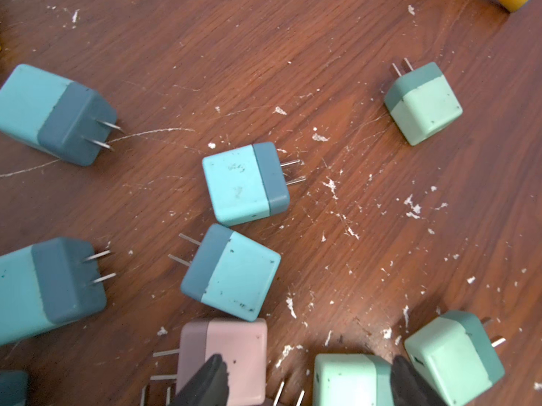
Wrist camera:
### how far do I still have to push forward to be even with the mint green cube-shaped plastic plug near (423, 105)
approx. 13.6cm

### Is the mint green cube-shaped plastic plug near (423, 105) leftward or rightward of the gripper?
right

### Forward gap along the tool axis between gripper tips and the teal plug near (231, 269)?
approx. 4.9cm

### What do the fingertips have to move, sideways, up/down and forward/back, to reach the teal-blue plug near (55, 115)?
14.0cm left / 7.5cm up / 8.7cm forward

### To center the gripper on the teal plug near (231, 269), go left or right?
left

